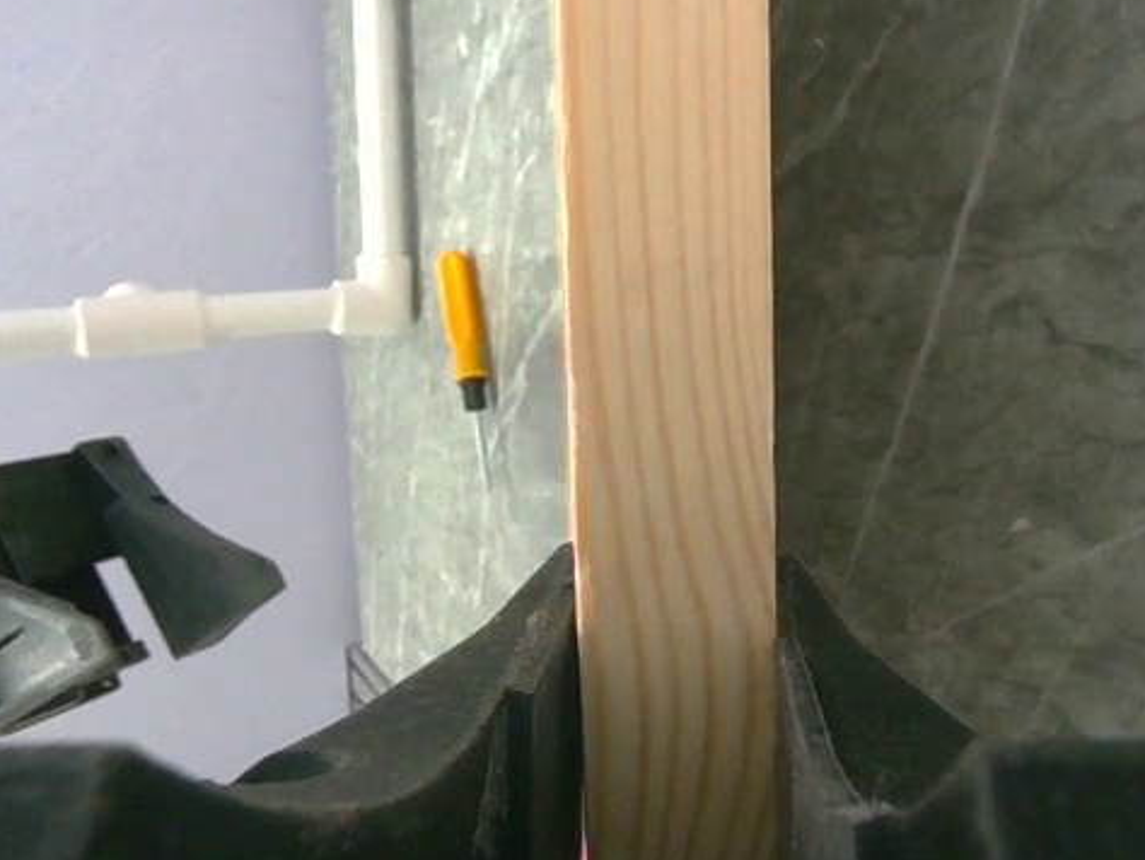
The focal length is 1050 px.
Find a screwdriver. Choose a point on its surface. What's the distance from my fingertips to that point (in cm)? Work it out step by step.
Where the fingertips would meet: pixel (686, 572), depth: about 14.9 cm
Screwdriver: pixel (455, 264), depth: about 56.1 cm
Forward = object depth - fingertip depth = 56.1 - 14.9 = 41.2 cm
Right of the fingertips: about -14.0 cm
Down from the fingertips: about -11.2 cm
Straight-line distance = sqrt(forward^2 + right^2 + down^2) = sqrt(41.2^2 + (-14.0)^2 + (-11.2)^2) = 44.9 cm
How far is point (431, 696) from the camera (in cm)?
9.0
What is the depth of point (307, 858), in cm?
4.6
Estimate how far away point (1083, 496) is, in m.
0.24
